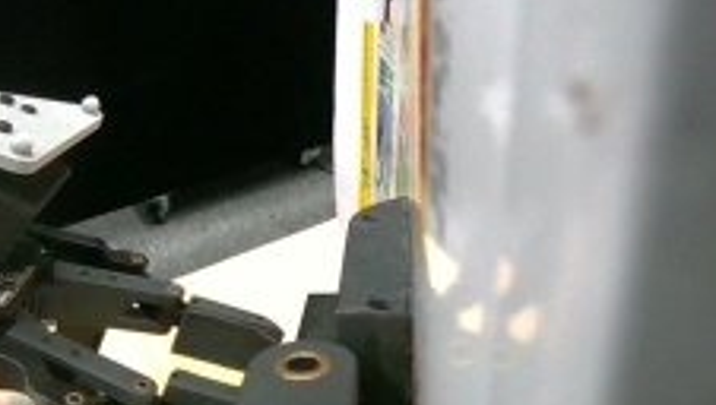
What's the depth to the spot at (248,55)? (in centimeters) Digits only.
138.6

What is the depth value of the spot at (245,96)? (in centimeters) Digits only.
143.6

What's the length of the vector from the spot at (248,55) to the spot at (204,153)? (in centimeters) Digits only.
22.6

please estimate depth for the spot at (134,397)
(in centimeters) Digits only.
21.6

